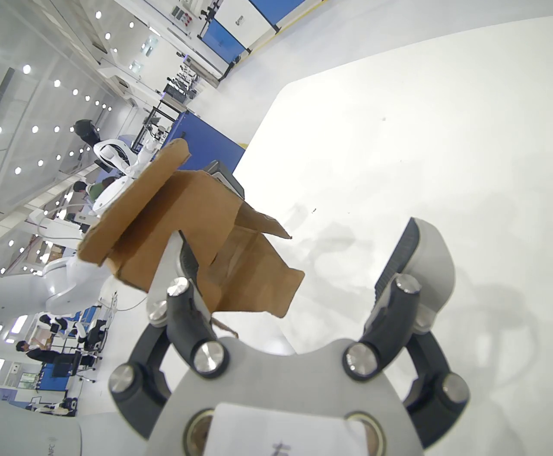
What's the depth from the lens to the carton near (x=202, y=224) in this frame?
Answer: 0.135 meters
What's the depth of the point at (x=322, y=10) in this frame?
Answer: 2.700 meters
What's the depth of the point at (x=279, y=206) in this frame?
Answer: 0.481 meters
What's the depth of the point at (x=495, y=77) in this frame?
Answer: 0.262 meters
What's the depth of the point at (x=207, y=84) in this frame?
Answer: 5.299 meters
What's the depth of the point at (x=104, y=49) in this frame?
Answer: 4.460 meters
